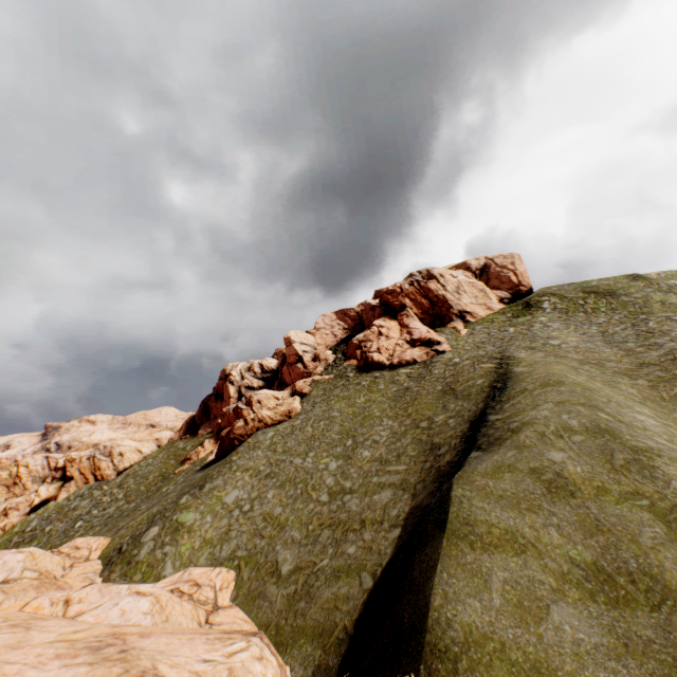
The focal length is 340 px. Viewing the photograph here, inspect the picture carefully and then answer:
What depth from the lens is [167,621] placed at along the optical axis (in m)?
15.0

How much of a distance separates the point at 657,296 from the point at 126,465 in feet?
271

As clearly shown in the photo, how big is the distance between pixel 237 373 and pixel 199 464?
69.3 ft

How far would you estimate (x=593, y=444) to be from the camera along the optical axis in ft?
47.0

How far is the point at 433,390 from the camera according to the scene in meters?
35.2

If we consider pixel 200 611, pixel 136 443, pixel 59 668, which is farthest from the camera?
pixel 136 443

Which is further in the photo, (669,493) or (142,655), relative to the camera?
(669,493)

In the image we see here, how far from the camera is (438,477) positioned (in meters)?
19.9

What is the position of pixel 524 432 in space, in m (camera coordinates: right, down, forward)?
(8.80, 4.44, 16.05)

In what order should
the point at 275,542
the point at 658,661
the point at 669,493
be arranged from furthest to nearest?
the point at 275,542, the point at 669,493, the point at 658,661

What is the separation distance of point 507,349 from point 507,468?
85.1 feet

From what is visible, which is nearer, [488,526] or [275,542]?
[488,526]

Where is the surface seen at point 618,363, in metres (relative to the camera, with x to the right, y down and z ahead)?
(23.76, 2.11, 28.75)

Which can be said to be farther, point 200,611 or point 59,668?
point 200,611

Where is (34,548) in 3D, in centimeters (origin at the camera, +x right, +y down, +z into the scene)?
(-2253, 1556, 2508)

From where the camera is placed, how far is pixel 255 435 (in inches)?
1484

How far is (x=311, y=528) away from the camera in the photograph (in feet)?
74.1

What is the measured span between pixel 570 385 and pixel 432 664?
685 inches

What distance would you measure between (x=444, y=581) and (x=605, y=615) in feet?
13.1

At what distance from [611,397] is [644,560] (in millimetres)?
13076

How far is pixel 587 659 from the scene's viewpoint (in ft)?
26.0

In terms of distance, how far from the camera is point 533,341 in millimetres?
37562

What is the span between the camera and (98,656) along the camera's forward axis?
8.90 m
